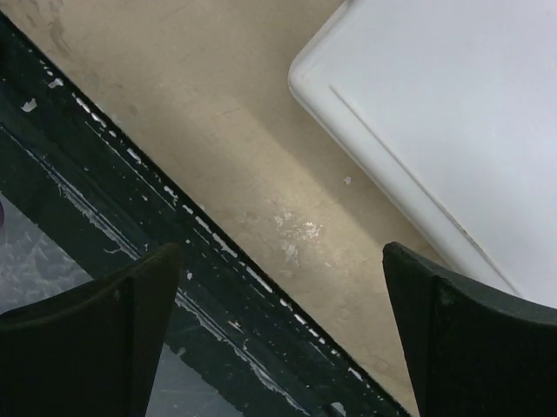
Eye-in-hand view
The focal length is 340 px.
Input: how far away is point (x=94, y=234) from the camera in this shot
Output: around 0.277 metres
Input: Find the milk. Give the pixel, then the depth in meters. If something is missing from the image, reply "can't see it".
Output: can't see it
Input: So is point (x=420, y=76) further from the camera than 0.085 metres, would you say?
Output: yes
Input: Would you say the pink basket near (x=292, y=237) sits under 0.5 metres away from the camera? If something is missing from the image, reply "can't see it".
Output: can't see it
